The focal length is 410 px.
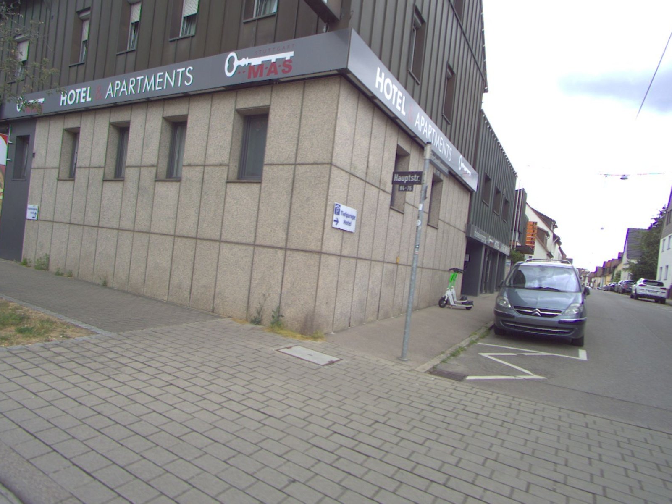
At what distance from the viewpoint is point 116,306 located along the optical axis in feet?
24.8

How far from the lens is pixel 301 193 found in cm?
709

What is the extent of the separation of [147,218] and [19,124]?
715cm

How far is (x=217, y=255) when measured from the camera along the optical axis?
7970mm

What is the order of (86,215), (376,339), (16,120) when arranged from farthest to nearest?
(16,120) → (86,215) → (376,339)

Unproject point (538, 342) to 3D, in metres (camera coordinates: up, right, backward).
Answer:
(-1.91, 4.45, -9.15)

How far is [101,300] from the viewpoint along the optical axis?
7986mm

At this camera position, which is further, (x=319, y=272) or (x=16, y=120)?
(x=16, y=120)

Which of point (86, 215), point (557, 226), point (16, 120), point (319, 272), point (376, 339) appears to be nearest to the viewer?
point (319, 272)

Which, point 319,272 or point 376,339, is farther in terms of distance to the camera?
point 376,339

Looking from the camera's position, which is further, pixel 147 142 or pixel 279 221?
pixel 147 142

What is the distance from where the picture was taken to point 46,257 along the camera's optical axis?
437 inches

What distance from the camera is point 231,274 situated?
7755 mm

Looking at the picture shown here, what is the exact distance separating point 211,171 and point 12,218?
27.7 feet

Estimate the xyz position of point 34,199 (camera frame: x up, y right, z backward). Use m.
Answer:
(1.44, -8.58, -11.69)

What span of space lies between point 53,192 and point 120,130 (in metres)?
2.89

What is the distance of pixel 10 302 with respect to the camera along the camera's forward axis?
7.01 m

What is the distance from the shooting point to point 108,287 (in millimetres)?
9684

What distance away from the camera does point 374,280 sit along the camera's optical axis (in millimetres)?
8610

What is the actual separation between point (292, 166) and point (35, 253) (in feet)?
29.4

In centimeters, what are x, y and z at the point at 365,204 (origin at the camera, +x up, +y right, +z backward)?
(87, 55, -792)

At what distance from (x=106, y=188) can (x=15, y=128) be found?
18.2ft

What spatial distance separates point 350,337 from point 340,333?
22cm
